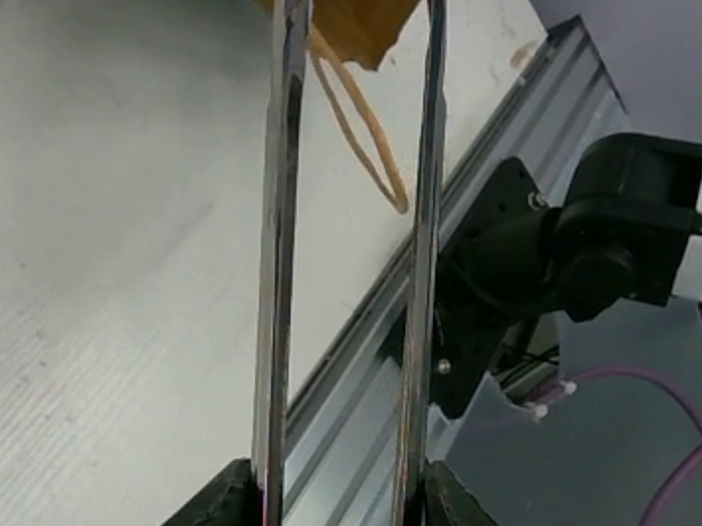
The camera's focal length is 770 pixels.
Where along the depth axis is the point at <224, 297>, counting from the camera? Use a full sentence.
From the viewpoint of this photo, the point at <224, 297> is 0.375 metres away.
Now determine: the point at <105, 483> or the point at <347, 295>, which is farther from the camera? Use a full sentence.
Of the two, the point at <105, 483> and the point at <347, 295>, the farther is the point at <347, 295>.
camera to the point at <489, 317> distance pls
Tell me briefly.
The depth of the point at <489, 317> is 0.475 metres.
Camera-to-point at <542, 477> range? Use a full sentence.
The point at <542, 477> lies at roughly 0.518 metres from the camera.
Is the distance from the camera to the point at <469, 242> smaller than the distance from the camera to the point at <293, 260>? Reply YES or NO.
NO
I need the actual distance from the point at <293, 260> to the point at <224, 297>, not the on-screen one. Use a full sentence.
distance from the point at <293, 260> to the point at <224, 297> is roughly 0.049 metres
